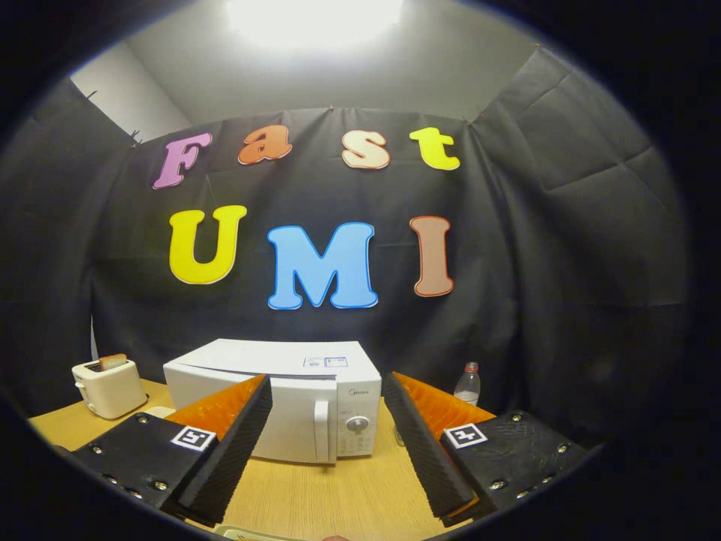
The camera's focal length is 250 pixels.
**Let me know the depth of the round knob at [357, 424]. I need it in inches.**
12.9 in.

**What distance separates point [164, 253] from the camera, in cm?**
67.7 cm.

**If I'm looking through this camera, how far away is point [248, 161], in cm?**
79.0 cm.

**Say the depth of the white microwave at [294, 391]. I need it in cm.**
31.2 cm.

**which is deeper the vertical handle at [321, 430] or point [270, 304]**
Point [270, 304].

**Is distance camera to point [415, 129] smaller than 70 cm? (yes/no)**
No.

